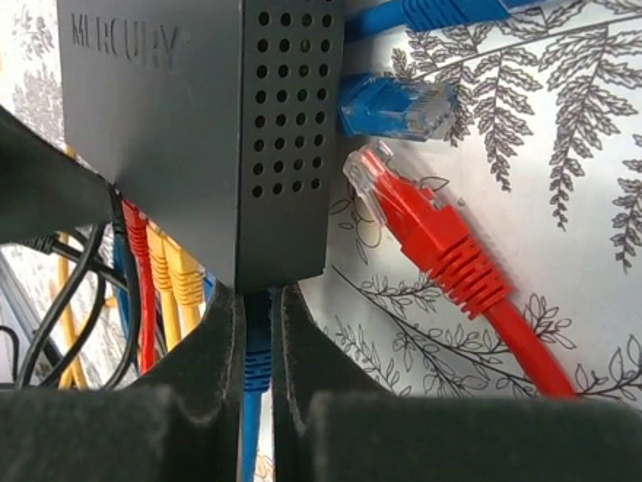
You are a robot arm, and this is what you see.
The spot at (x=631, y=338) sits 10.7 cm from the camera.
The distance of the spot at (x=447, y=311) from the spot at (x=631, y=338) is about 4.0 cm.
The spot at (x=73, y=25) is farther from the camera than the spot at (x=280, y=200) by 7.3 cm.
